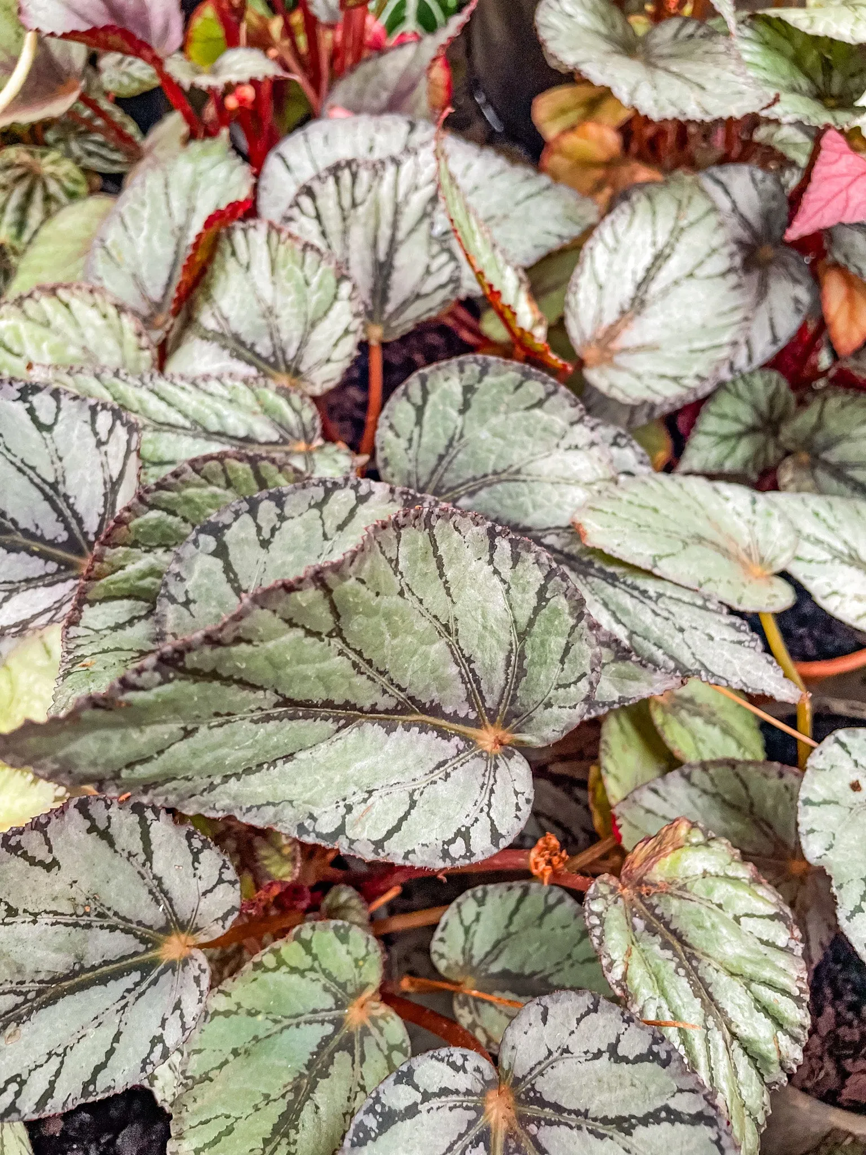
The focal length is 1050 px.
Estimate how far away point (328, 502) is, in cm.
28.2
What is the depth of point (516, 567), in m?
0.270
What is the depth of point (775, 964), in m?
0.289
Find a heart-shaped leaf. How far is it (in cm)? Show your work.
Pixel: (213, 418)
Edges: (50, 377), (350, 453)
Apparent span = √((350 - 50)² + (453 - 377)²) = 309 px
Actual span ≈ 10.0 cm
Distance = focal length · actual span / apparent span = 1050 · 10.0 / 309 = 34.0 cm
